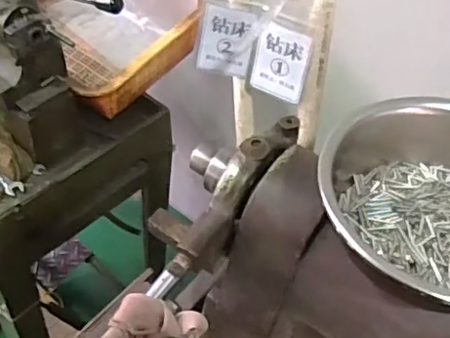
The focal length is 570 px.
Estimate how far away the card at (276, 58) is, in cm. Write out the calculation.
Endpoints: (288, 27), (272, 96)
Actual size ≈ 7.8 cm
Size in the image = sqrt((288 - 272)^2 + (96 - 27)^2) = 71 px
Distance = focal length * actual size / size in the image = 570 * 7.8 / 71 = 62.6 cm
